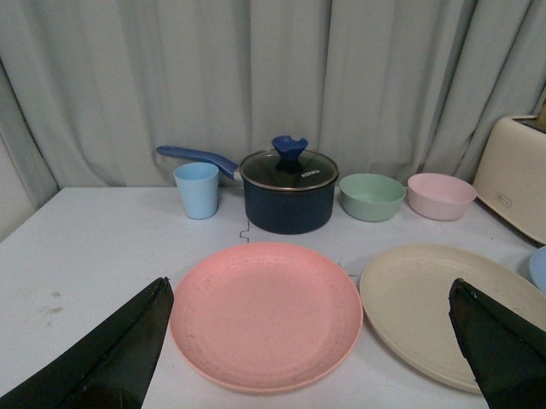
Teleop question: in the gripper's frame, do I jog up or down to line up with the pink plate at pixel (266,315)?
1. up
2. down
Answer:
2.
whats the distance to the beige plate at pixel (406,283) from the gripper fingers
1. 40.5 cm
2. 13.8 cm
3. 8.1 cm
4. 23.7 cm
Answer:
1.
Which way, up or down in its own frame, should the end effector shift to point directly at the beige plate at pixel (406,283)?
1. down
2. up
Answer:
1.
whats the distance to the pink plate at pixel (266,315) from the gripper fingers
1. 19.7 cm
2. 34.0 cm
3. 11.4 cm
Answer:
2.
